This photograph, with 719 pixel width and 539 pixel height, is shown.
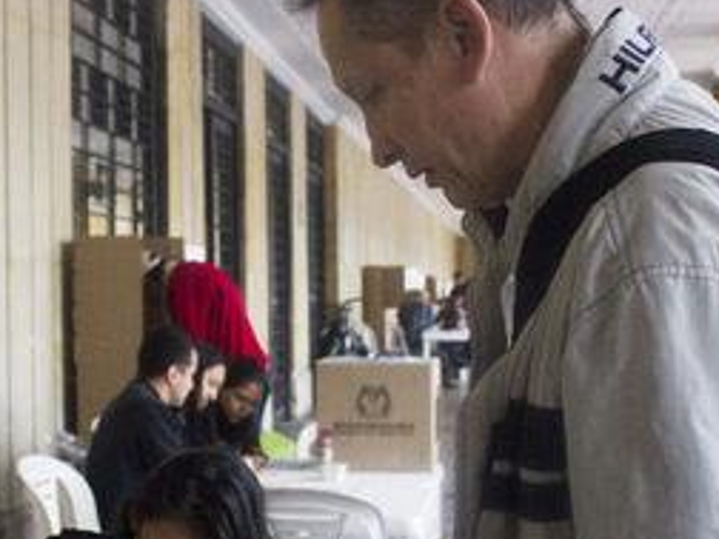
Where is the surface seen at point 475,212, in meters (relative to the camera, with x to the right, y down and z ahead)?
(0.10, -0.05, 1.16)

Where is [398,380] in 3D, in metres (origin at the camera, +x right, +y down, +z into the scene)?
(0.13, 0.38, 4.57)

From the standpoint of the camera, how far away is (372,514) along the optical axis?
363 cm

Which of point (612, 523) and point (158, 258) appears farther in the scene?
point (158, 258)

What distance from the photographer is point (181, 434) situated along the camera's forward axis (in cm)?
411

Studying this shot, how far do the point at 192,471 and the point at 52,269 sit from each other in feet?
12.0

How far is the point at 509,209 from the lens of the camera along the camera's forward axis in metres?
1.04

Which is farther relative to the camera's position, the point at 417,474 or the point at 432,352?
the point at 432,352

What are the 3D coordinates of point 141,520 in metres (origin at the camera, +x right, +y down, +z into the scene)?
(-0.38, 0.44, 2.26)

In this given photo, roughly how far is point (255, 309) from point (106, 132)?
3.54 meters

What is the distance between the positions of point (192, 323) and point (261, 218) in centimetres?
484

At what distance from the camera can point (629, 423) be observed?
808 millimetres

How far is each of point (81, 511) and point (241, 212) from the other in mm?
5454

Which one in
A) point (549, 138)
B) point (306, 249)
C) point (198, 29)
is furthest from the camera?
point (306, 249)

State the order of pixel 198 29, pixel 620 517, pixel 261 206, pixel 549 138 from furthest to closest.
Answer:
pixel 261 206, pixel 198 29, pixel 549 138, pixel 620 517

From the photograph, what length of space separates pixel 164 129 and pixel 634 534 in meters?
7.05

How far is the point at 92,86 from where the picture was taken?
656 cm

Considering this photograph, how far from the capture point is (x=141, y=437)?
3967 mm

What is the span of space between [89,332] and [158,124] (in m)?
2.11

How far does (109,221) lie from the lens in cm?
673

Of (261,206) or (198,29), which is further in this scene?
(261,206)

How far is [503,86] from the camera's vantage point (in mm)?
1011

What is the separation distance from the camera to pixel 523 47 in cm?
101
